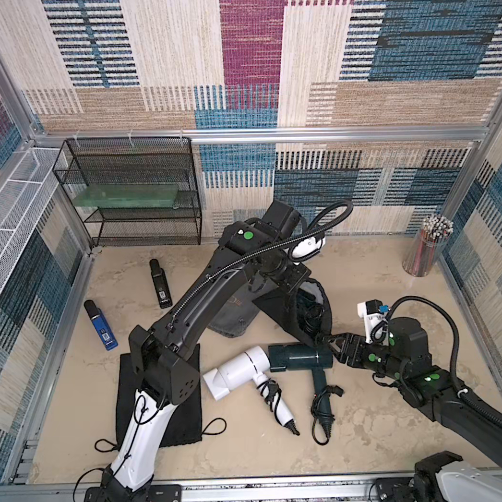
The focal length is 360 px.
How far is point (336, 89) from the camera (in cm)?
88.5
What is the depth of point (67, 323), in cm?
107.7
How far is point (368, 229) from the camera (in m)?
1.267
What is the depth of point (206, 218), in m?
1.199
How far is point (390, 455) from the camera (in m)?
0.810
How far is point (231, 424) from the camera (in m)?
0.856
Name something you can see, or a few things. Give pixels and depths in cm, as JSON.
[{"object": "grey hair dryer bag", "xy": [232, 318], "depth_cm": 102.8}, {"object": "green tray on shelf", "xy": [101, 196], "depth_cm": 100.6}, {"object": "striped pencil cup", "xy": [420, 260], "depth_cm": 108.0}, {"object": "white hair dryer", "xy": [236, 368], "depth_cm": 88.9}, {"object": "black wire mesh shelf", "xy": [124, 191], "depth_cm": 108.9}]
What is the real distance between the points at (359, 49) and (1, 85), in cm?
81.7
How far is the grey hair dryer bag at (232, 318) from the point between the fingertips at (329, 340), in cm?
29.8
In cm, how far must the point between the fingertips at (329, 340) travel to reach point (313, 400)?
15.0
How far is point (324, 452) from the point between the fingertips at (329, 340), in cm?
24.8
